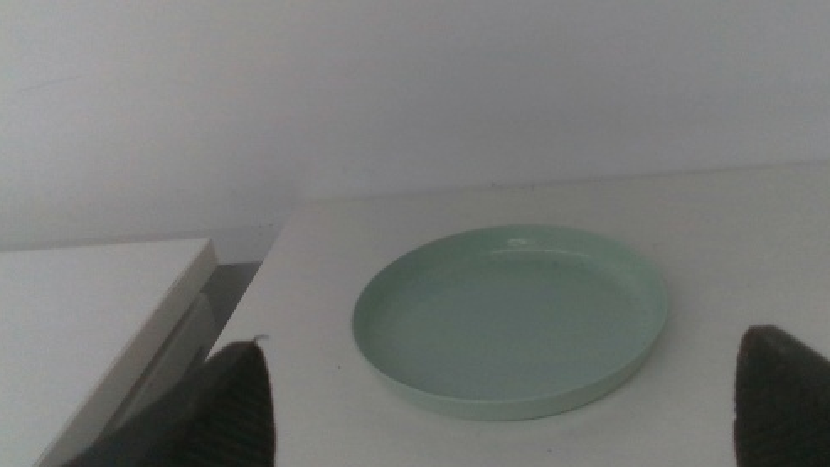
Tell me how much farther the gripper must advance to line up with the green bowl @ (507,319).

Approximately 12 in

